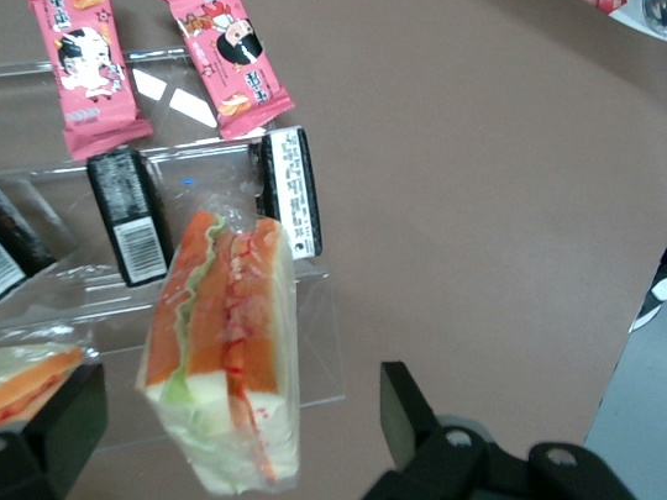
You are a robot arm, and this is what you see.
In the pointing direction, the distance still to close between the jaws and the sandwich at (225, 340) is 0.4 in.
